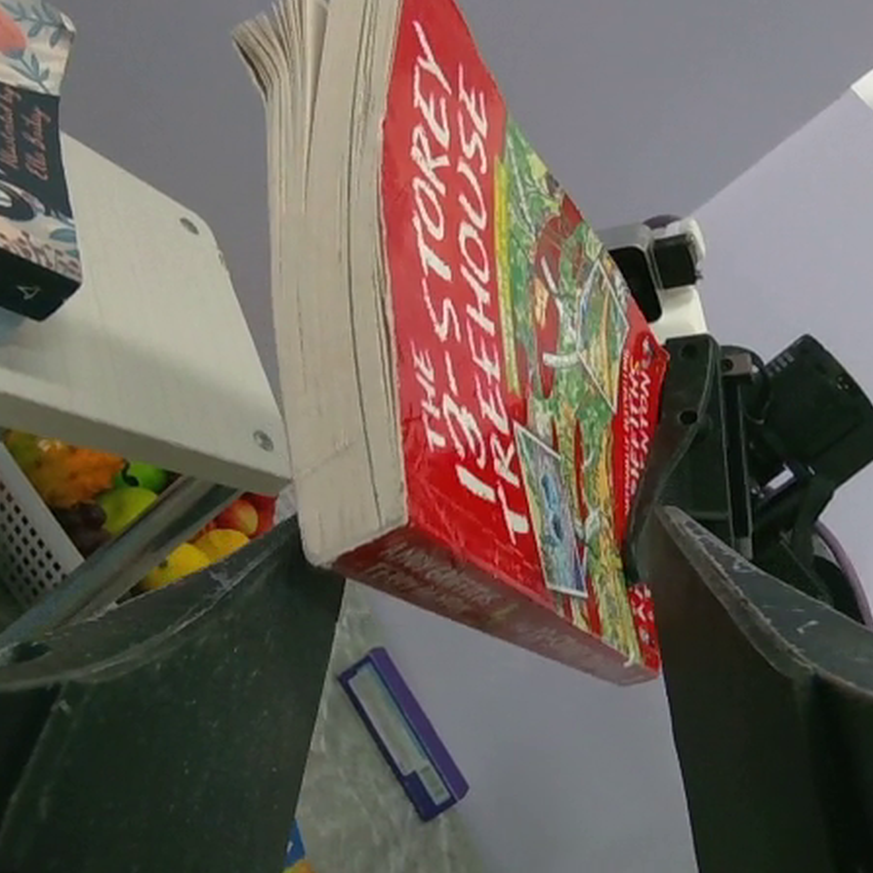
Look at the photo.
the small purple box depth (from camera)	33 in
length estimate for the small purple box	7 in
